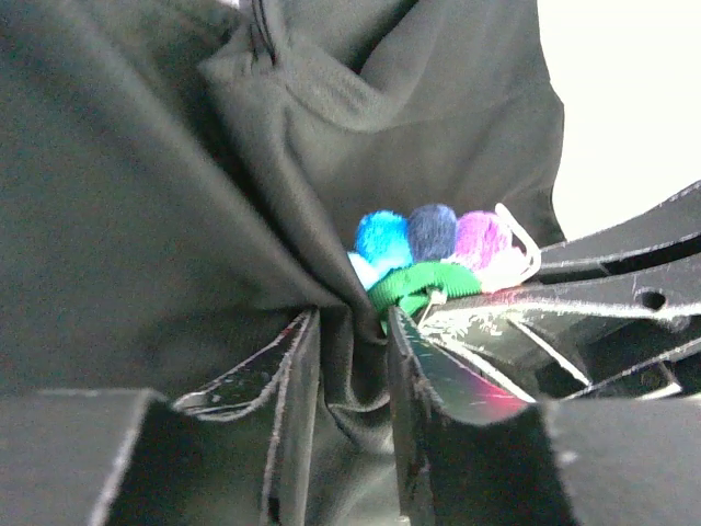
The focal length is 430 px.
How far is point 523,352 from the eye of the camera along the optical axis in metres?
0.17

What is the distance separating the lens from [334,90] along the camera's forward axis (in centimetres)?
12.1

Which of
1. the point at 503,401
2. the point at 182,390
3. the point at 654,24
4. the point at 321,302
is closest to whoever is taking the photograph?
the point at 503,401

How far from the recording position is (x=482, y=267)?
14.2 cm

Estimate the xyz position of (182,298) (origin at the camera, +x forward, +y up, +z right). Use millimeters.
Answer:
(112, -9, -46)

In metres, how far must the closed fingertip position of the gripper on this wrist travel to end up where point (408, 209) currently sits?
0.05

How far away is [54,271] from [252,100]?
0.198ft

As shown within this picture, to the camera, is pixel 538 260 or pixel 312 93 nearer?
pixel 312 93

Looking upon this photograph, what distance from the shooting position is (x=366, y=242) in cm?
13.5

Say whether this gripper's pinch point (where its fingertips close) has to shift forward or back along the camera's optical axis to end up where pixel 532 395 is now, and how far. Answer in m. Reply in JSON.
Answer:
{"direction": "forward", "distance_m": 0.028}

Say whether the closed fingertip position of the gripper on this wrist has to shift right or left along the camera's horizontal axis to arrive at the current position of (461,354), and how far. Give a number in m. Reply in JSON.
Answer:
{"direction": "right", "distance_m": 0.042}

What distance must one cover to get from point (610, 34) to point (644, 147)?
12.5 cm

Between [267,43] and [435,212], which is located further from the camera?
[435,212]

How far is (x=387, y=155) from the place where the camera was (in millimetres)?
157

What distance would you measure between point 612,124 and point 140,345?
1.088 feet

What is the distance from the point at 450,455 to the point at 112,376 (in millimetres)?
90

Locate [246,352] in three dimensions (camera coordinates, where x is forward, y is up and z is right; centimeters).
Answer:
(12.7, -2.6, -3.2)

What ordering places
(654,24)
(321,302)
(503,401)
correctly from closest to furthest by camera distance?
1. (503,401)
2. (321,302)
3. (654,24)

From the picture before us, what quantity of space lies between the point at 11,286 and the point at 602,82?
0.33 meters

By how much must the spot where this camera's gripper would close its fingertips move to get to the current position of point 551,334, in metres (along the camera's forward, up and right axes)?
(0.013, -0.008, 0.076)

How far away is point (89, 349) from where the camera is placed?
9.9 cm

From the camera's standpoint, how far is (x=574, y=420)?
0.03m

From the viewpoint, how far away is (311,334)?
0.391 feet

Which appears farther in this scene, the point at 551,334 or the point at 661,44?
the point at 661,44

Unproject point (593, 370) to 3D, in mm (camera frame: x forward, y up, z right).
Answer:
(166, -42, 92)

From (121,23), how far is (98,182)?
0.04 m

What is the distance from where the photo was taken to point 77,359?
0.10m
